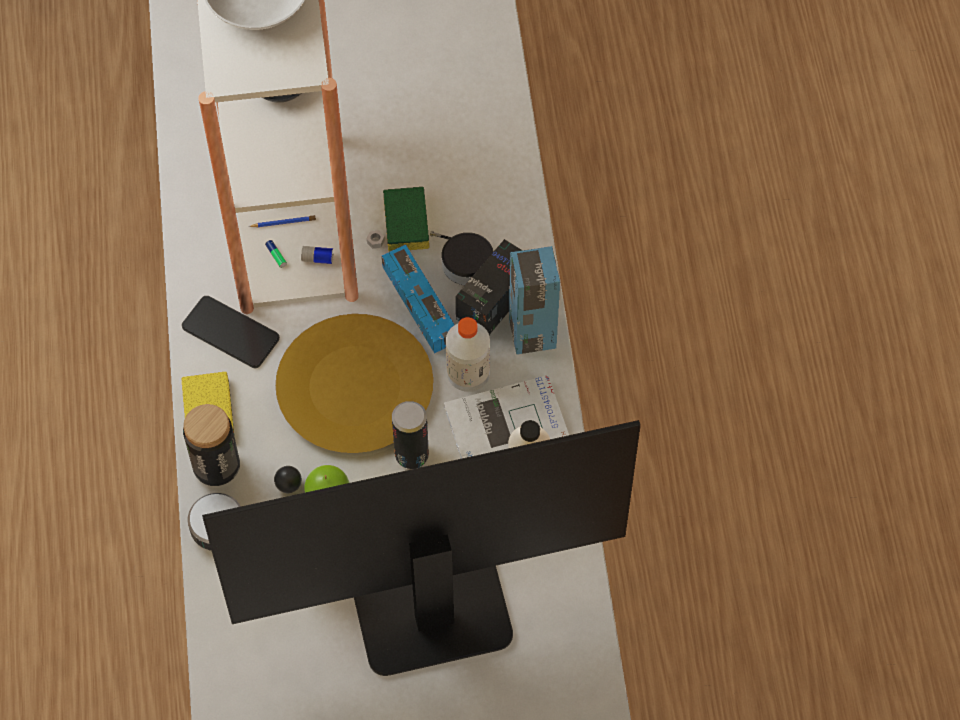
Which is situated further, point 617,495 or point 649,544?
point 649,544

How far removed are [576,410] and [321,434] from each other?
40.3cm

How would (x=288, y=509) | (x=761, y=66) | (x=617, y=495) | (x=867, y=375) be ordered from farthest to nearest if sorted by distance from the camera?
(x=761, y=66) > (x=867, y=375) > (x=617, y=495) > (x=288, y=509)

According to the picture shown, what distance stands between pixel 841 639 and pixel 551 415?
2.826ft

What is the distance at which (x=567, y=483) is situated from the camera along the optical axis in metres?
2.968

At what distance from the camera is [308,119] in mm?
3332

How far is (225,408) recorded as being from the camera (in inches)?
133.85

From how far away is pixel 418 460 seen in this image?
3.351m

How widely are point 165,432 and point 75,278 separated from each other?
39.6 cm

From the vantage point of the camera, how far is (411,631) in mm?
3237

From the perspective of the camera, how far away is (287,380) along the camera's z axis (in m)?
3.437

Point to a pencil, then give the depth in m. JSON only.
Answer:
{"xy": [284, 221], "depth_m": 3.569}

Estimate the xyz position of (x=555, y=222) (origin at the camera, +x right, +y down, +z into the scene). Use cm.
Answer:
(15.1, -27.6, 435.6)

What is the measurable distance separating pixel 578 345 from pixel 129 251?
915 mm

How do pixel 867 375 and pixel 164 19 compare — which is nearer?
pixel 164 19

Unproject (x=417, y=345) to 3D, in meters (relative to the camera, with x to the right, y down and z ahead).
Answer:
(-0.100, -0.023, 3.464)

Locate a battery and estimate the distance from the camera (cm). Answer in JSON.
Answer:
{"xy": [276, 253], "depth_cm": 353.2}

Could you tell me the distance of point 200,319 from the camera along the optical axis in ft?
11.472

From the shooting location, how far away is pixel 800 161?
4.425 metres
